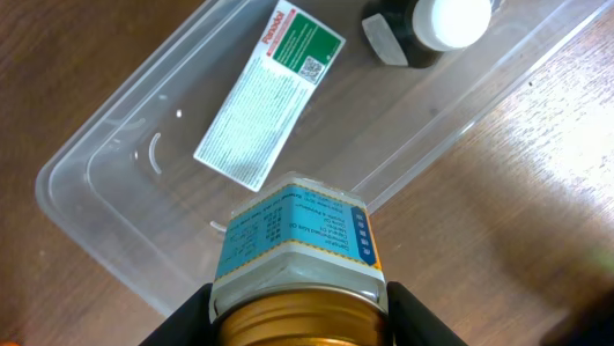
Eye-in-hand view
how far apart the surface at (526, 251) and the surface at (479, 14)
[inches] Return JSON. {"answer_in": 9.6}
how far apart the surface at (216, 97) and the surface at (424, 149)
[inches] Return JSON. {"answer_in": 6.6}
how far apart the surface at (167, 188) and the surface at (392, 159)
[inches] Return JSON. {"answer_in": 7.1}
Which one is closer up, the surface at (216, 97) or the surface at (479, 14)? Return JSON. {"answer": "surface at (479, 14)"}
From this vantage point, how far off is the surface at (526, 251)? [inches] Return JSON. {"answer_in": 12.9}
What depth does the camera see the surface at (424, 149) at? [inches] Return JSON. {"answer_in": 11.9}
Camera-to-surface at (392, 159) range? [inches] Return JSON. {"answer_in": 11.9}
depth from camera for the surface at (167, 188)
[inches] Return JSON. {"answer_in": 11.6}
